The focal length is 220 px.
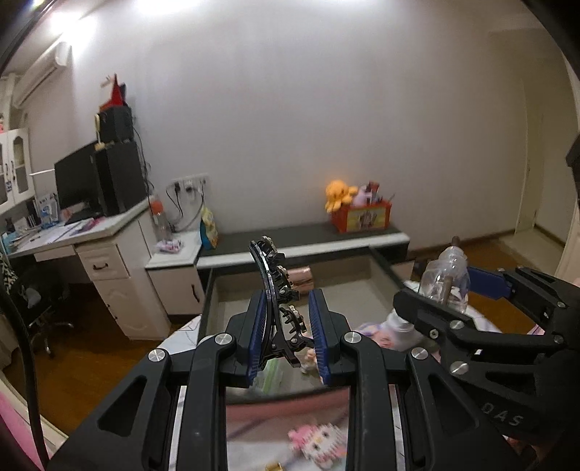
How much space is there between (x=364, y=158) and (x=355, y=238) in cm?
50.5

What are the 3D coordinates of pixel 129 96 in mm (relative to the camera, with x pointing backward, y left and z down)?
(-894, 941, -857)

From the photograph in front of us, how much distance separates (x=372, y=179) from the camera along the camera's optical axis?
1.295 m

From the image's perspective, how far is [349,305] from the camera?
0.315 metres

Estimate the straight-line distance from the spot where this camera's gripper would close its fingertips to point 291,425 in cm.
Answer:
15.4

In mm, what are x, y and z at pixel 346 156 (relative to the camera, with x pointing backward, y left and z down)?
(-1220, -359, -482)

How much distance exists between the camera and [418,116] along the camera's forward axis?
1128 mm

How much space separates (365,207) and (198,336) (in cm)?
110.4

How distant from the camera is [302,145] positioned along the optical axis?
46.05 inches

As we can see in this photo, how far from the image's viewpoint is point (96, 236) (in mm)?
714

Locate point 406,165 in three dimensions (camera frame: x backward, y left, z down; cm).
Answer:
(-127.1, -80.8, -48.4)

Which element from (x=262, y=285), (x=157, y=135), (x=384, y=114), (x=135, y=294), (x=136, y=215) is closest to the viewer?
(x=262, y=285)

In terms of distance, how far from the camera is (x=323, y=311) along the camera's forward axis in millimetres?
94

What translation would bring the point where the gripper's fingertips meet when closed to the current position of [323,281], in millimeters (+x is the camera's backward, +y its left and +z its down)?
(-234, -65, 37)

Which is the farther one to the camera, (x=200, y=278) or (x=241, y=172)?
(x=241, y=172)

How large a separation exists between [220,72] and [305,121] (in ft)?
1.852

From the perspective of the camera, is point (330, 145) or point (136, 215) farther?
point (330, 145)

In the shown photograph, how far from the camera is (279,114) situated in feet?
3.555

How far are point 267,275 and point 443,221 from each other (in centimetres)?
189.5

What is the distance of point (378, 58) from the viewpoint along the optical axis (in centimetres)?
95.7

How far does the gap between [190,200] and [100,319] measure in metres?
1.121

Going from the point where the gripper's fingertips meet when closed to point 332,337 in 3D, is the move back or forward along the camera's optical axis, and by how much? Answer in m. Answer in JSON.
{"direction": "back", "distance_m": 0.054}

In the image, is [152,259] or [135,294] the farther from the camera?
[152,259]

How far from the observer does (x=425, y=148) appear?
122.6 centimetres

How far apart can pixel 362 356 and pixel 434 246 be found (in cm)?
196.4

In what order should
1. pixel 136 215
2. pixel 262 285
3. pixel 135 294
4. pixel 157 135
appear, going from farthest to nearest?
pixel 157 135
pixel 136 215
pixel 135 294
pixel 262 285

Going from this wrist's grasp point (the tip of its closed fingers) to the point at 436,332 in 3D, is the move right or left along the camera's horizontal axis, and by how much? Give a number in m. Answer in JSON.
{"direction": "right", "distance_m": 0.065}
